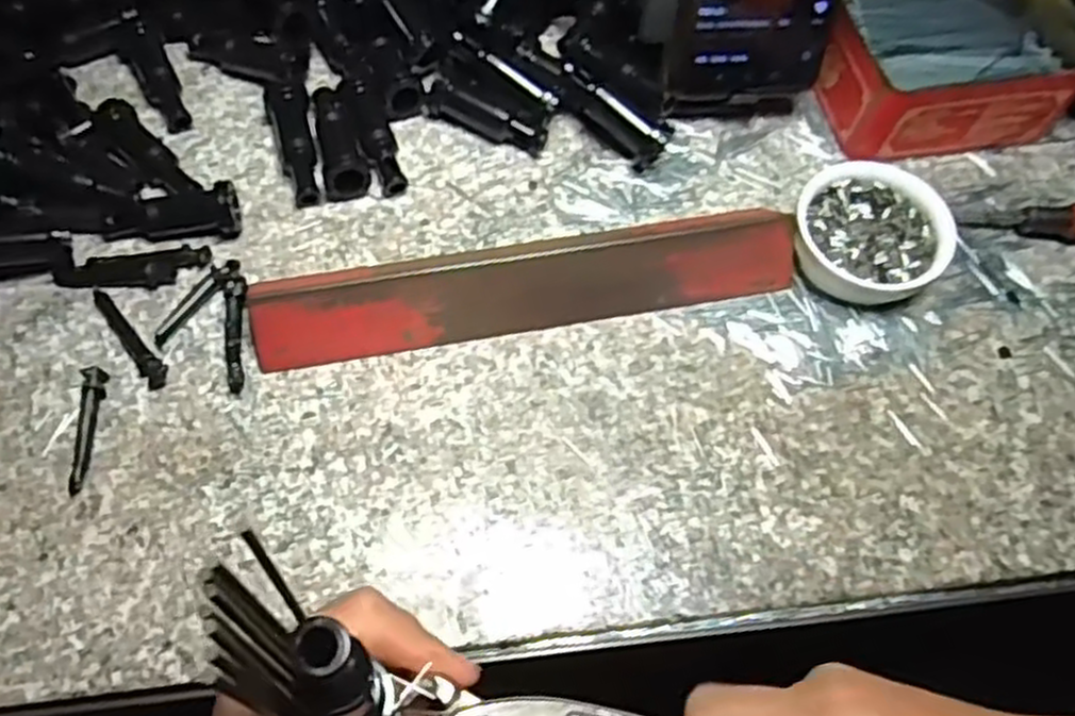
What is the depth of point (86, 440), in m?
0.37
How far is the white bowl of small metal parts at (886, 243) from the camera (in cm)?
41.2
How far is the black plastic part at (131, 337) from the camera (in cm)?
39.2
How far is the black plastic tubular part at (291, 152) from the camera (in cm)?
43.4
